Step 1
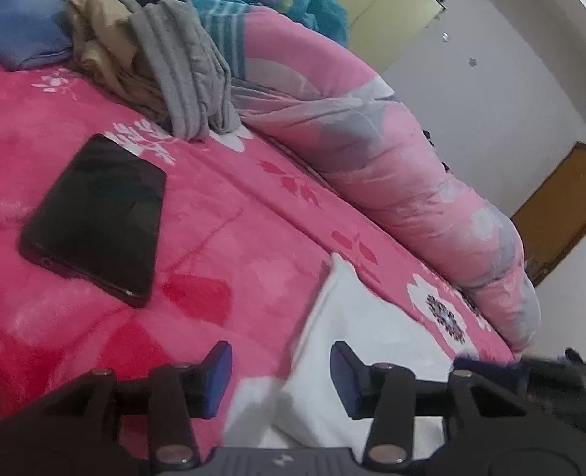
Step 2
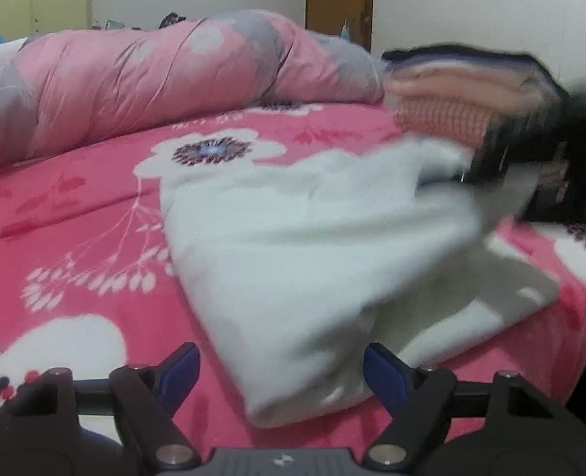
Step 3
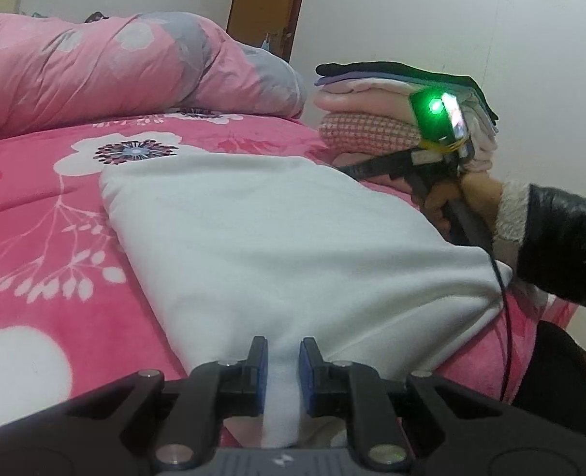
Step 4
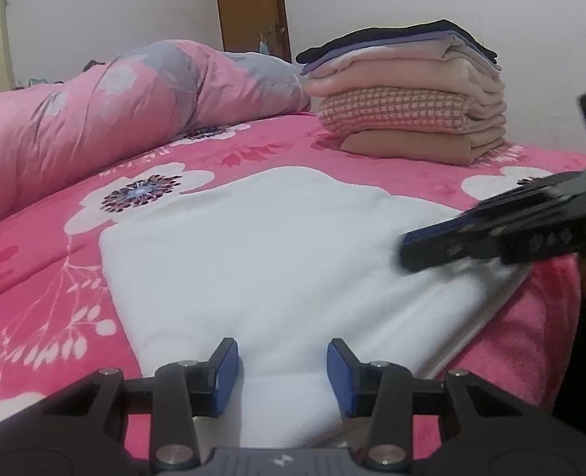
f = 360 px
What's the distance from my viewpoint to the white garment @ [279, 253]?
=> 22.0 centimeters.
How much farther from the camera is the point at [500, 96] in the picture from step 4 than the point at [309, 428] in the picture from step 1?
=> 36.7 centimeters.
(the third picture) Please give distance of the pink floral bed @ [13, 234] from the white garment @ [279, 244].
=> 23.7 centimeters.
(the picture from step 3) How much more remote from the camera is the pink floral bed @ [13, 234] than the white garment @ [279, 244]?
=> 3.6 centimeters.
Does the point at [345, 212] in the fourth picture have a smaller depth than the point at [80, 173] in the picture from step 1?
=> No.
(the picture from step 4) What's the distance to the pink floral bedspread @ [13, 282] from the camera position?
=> 31.7 centimeters.
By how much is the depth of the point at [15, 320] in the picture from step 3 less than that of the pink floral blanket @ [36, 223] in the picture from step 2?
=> 19.1 centimeters.
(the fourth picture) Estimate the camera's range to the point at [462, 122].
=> 44.3 centimeters.
